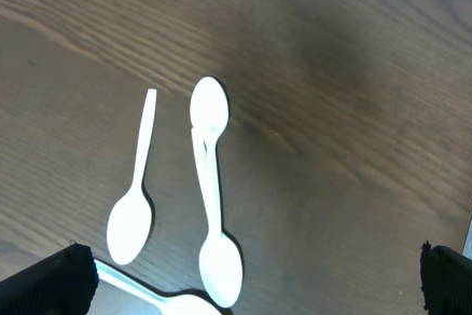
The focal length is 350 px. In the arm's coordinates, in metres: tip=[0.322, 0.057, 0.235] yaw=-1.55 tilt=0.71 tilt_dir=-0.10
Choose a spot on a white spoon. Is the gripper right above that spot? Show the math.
White spoon: at (220, 254)
Where the gripper would land: (226, 240)
Offset right in the picture ≈ -0.006 m
Offset up in the picture ≈ -0.013 m
Picture right, in the arm's axes = (cos(yaw), sin(yaw)) = (cos(-1.55), sin(-1.55)) = (0.021, -1.000)
Picture up, in the arm's axes = (-sin(yaw), cos(yaw)) = (1.000, 0.021)
Move = offset right × picture right + offset up × picture up = -0.006 × (0.021, -1.000) + (-0.013) × (1.000, 0.021) = (-0.013, 0.006) m
Target = tip + move = (0.322, 0.057) + (-0.013, 0.006) = (0.309, 0.063) m
Distance to move = √((-0.013)² + 0.006²) = 0.014 m
Lined up (within 0.02 m)? 0.014 < 0.02, so yes
